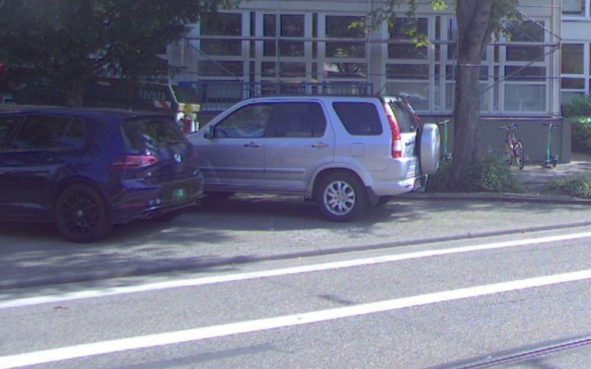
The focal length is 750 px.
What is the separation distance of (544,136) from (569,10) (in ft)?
33.8

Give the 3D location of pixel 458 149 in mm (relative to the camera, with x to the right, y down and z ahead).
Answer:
(2884, -580, 12949)

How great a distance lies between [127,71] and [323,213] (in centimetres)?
595

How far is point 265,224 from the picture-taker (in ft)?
31.6

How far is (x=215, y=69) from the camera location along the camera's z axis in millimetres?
25234

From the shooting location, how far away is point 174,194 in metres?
9.41

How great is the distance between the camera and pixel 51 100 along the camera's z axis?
1695 cm

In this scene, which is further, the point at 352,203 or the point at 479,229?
the point at 352,203

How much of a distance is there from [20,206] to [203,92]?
45.8 ft

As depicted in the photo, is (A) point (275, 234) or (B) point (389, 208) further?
(B) point (389, 208)

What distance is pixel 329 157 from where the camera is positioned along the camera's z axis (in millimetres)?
10022

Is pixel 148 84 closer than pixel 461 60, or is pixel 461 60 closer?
pixel 461 60

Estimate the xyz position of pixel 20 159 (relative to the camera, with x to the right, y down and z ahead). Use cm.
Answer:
(-301, -30, 918)

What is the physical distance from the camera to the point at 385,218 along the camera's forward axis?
32.5 ft

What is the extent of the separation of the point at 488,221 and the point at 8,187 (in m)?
5.65

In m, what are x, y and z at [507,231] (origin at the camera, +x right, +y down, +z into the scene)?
(2.61, 0.57, 9.01)

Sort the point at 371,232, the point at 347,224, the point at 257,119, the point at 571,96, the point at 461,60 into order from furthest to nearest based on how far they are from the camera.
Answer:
the point at 571,96, the point at 461,60, the point at 257,119, the point at 347,224, the point at 371,232

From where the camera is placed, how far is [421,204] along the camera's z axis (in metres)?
11.0

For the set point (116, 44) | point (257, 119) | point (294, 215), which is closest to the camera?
point (294, 215)

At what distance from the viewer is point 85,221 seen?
9459mm

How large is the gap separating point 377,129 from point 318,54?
12.6 metres

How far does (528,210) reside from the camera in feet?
33.7

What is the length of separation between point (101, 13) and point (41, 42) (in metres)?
1.04
